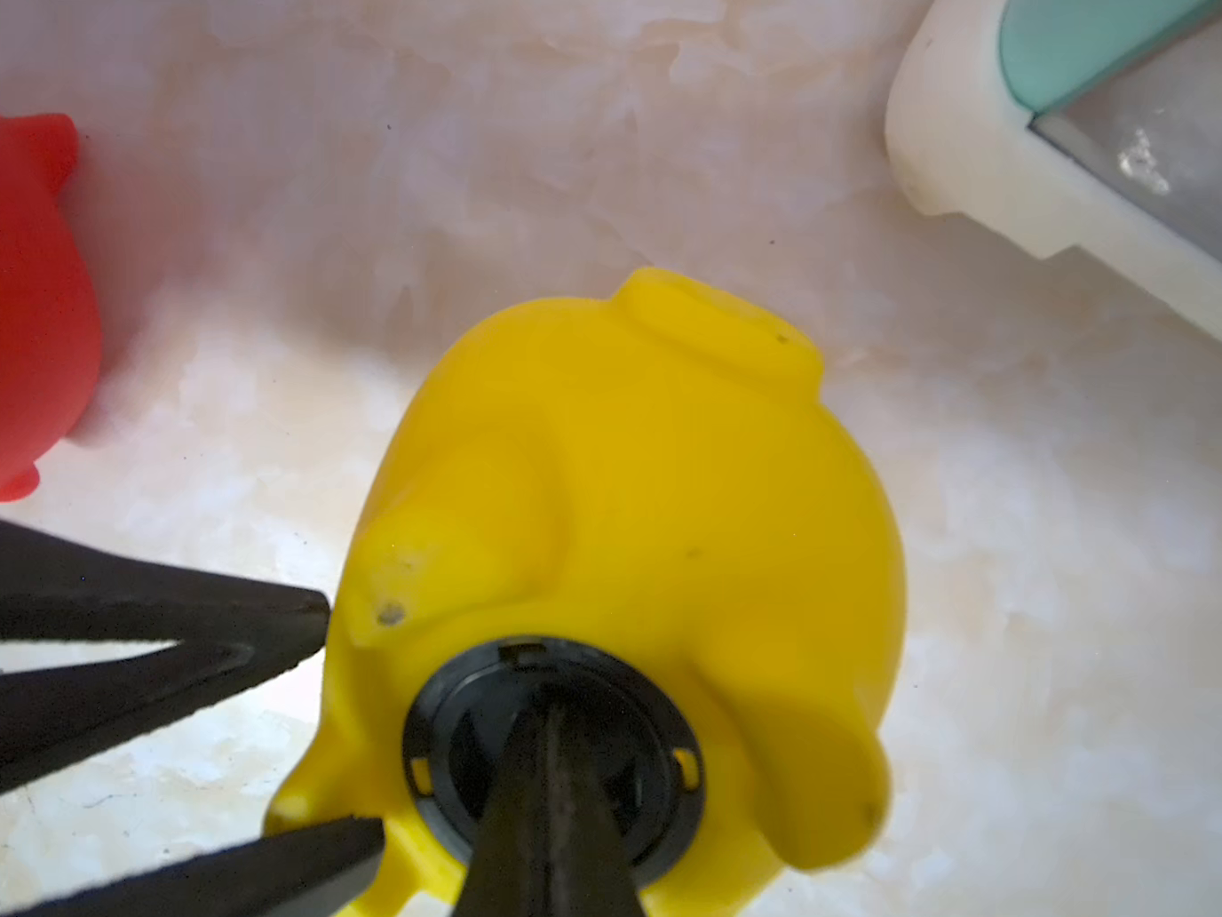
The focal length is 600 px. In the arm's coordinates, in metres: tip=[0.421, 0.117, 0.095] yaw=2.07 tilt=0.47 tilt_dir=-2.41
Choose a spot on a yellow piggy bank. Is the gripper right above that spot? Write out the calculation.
Yellow piggy bank: pixel (625, 500)
Going straight down, the gripper lands at: (584, 580)
Gap right in the picture ≈ 0.011 m
Gap up in the picture ≈ 0.039 m
Picture right, in the arm's axes = (cos(yaw), sin(yaw)) = (cos(2.07), sin(2.07)) = (-0.479, 0.878)
Picture up, in the arm's axes = (-sin(yaw), cos(yaw)) = (-0.878, -0.479)
Move = gap right × picture right + gap up × picture up = 0.011 × (-0.479, 0.878) + 0.039 × (-0.878, -0.479) = (-0.040, -0.009) m
Target = tip + move = (0.421, 0.117) + (-0.040, -0.009) = (0.381, 0.108) m
Length of the move = √((-0.040)² + (-0.009)²) = 0.041 m
Lined up (within 0.02 m)? 0.041 ≥ 0.02, so no
